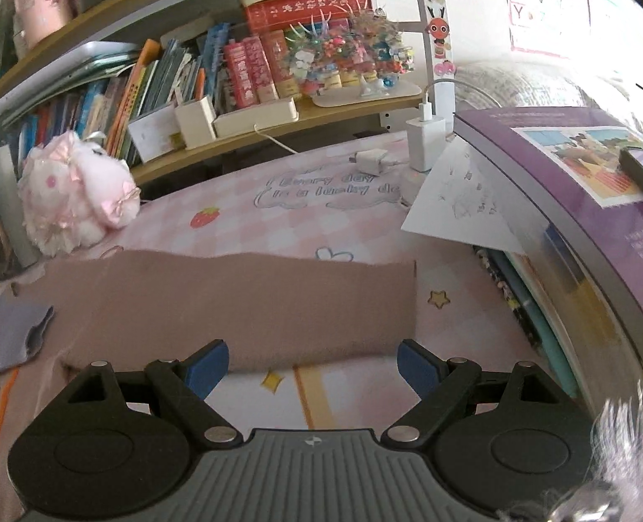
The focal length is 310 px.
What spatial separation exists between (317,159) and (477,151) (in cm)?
26.3

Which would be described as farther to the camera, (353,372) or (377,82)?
(377,82)

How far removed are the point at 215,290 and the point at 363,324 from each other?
0.12 meters

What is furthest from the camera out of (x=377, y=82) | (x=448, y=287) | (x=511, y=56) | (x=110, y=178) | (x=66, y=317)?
(x=511, y=56)

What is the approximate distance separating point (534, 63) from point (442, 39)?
55.3cm

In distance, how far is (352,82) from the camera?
0.43 meters

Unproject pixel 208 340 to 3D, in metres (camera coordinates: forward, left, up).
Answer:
(0.206, 0.080, -0.057)

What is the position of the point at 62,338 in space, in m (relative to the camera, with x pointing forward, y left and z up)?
(0.224, 0.259, -0.077)

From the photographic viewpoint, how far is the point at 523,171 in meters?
0.12

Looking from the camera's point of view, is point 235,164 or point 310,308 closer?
point 310,308

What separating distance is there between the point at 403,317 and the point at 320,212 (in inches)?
5.91

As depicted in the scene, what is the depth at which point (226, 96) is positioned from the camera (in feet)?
1.37

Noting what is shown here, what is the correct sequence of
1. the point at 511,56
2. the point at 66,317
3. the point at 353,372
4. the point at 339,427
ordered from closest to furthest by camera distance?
the point at 339,427
the point at 353,372
the point at 66,317
the point at 511,56

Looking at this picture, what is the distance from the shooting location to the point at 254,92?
43.2cm

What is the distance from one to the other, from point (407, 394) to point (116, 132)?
1.802ft

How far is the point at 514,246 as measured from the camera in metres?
0.16

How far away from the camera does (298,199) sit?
1.093 feet

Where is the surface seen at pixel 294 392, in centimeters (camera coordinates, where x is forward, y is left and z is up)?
(17.5, 1.6, -7.9)

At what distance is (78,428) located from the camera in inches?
1.73

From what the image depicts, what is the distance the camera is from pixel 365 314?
0.669 ft

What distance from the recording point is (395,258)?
9.60 inches
